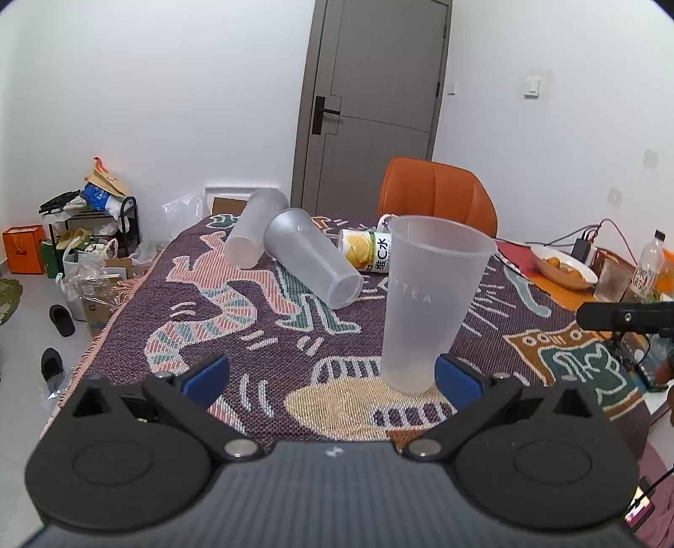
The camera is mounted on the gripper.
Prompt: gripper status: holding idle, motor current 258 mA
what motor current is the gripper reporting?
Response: 258 mA

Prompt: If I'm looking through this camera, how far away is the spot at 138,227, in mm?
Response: It's about 1680 mm away.

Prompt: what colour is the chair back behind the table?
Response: orange-brown

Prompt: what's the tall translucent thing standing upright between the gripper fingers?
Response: It's a frosted plastic cup.

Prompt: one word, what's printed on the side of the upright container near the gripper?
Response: Lettering

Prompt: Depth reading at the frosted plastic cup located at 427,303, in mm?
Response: I'd say 216 mm.

